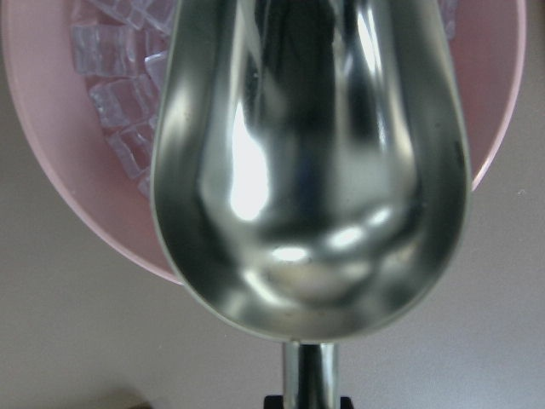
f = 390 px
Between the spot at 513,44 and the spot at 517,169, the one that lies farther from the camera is the spot at 517,169.
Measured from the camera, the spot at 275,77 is 14 cm away.
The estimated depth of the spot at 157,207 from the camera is 14 cm.
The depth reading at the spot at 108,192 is 19 cm.
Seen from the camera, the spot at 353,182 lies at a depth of 14 cm.
